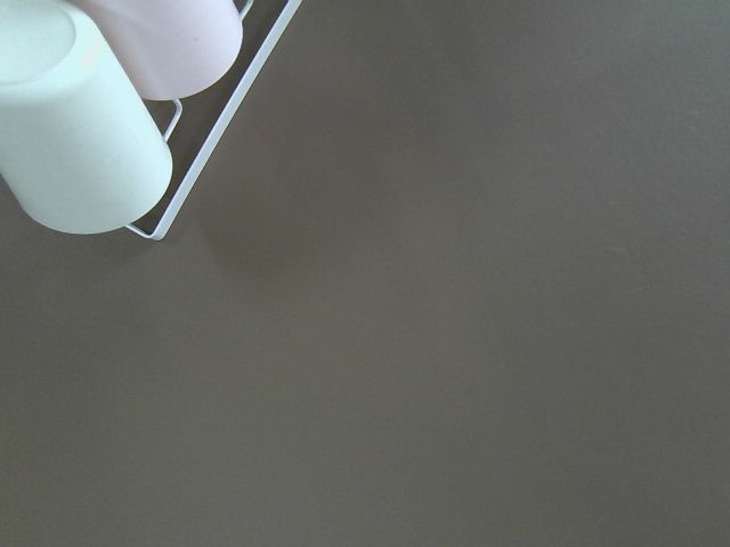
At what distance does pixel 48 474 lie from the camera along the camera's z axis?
0.345 meters

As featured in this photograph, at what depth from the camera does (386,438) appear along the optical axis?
1.111ft

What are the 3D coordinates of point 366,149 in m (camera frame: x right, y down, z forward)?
(0.001, -0.083, 0.348)

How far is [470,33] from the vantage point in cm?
35.0

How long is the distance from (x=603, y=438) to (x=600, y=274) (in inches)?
4.08

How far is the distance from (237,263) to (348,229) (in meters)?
0.076

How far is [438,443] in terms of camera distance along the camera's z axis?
13.28 inches

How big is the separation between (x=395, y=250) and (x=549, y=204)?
4.07 inches

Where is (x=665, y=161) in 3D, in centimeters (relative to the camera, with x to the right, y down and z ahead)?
(19.3, -7.4, 34.1)

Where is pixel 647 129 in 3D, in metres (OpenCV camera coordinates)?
(0.182, -0.095, 0.342)

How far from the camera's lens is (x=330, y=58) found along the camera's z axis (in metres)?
0.352

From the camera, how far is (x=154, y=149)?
23.2cm

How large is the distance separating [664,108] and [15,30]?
0.355m

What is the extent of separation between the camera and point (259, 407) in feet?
1.123

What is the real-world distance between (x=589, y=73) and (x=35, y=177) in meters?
0.322

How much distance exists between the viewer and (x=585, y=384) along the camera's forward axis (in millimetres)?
336

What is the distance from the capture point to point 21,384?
349 mm

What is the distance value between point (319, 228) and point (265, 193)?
0.043 metres
